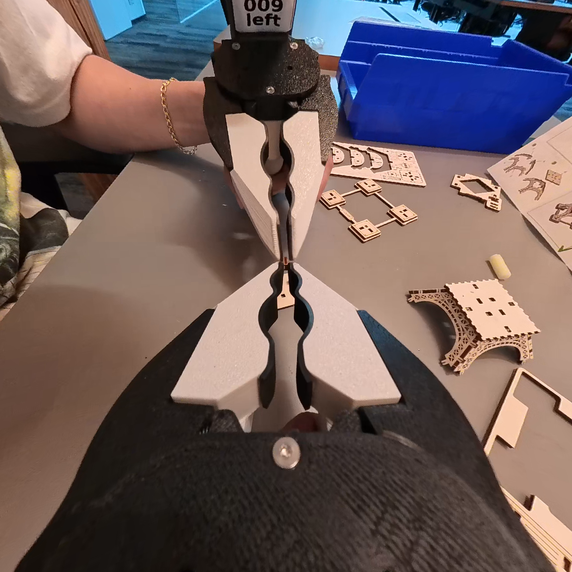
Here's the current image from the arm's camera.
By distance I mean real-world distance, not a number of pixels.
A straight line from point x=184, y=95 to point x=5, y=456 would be 32 centimeters long.
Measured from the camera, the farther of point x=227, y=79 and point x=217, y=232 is point x=217, y=232.
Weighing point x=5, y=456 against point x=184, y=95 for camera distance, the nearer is point x=5, y=456.
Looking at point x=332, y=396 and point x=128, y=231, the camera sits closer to point x=332, y=396.
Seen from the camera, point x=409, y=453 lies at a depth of 5 centimeters.
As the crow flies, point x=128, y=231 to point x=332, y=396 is 25 centimeters.
